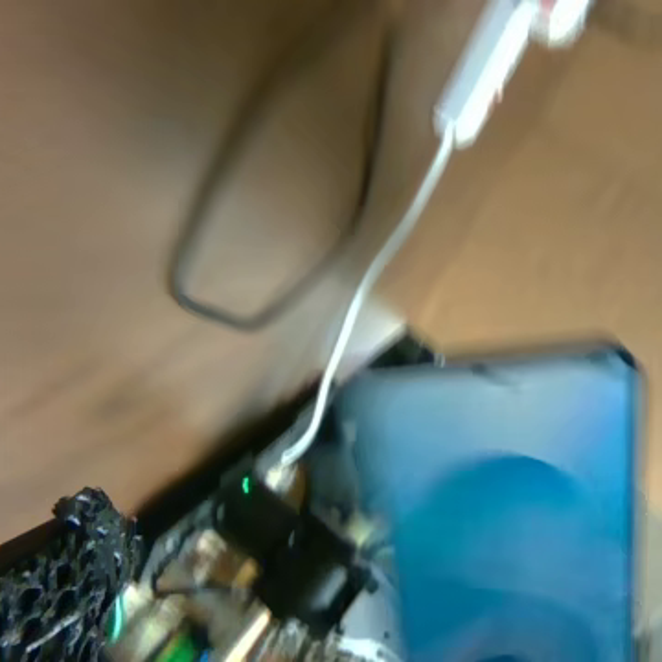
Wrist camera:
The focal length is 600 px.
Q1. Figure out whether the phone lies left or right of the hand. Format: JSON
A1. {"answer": "right"}

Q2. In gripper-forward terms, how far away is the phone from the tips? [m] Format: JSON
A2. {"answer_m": 0.065}

